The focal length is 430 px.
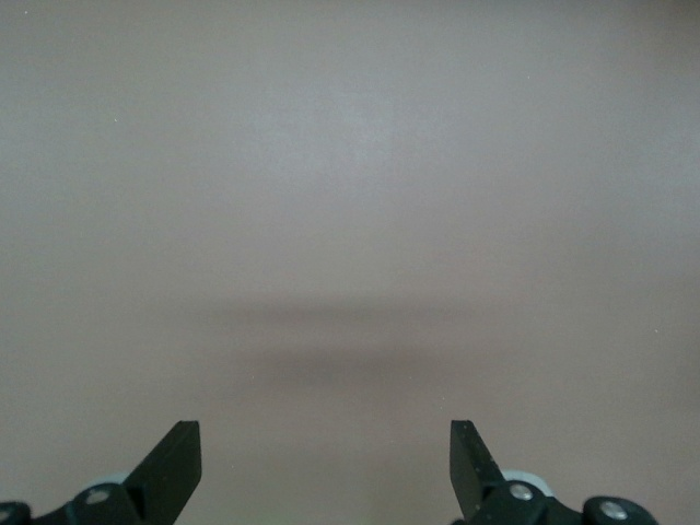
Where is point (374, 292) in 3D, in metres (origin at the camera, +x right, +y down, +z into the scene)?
(0.031, 0.037, 0.620)

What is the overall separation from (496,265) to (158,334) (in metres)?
0.507

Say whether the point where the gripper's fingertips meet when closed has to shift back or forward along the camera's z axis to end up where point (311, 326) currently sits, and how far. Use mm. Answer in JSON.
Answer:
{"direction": "forward", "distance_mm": 461}

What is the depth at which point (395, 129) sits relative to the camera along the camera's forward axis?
0.586 metres

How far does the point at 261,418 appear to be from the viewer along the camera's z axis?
64.5 centimetres

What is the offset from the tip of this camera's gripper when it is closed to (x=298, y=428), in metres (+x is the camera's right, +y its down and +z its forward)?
(-0.075, 0.185, 0.484)

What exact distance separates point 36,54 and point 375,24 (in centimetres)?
45.5

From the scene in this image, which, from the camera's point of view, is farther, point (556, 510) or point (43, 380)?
point (43, 380)

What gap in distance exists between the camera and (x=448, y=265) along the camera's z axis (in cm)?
61.6

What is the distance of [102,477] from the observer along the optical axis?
653 millimetres

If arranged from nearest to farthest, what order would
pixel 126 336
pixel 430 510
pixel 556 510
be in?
pixel 556 510 < pixel 126 336 < pixel 430 510

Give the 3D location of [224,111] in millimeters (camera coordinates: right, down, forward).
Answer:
(-176, -214, 578)

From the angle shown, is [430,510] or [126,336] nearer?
[126,336]

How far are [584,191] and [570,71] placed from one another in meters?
0.167

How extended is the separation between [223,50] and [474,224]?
16.50 inches

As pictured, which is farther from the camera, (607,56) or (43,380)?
(43,380)

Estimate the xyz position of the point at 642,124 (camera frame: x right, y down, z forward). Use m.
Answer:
(0.407, -0.201, 0.591)

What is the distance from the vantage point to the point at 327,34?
56.5cm

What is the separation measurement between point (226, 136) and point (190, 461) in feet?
1.700

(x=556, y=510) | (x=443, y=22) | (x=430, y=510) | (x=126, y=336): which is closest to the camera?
(x=556, y=510)

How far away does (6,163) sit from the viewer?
22.91 inches

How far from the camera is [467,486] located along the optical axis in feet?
0.421

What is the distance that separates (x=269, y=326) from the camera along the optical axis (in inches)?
24.59

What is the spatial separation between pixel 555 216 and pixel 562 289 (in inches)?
4.31

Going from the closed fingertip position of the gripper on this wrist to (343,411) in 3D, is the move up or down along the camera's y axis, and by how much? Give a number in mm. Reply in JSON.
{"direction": "down", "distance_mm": 158}

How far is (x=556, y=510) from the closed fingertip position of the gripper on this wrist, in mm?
86

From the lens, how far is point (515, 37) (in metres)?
0.570
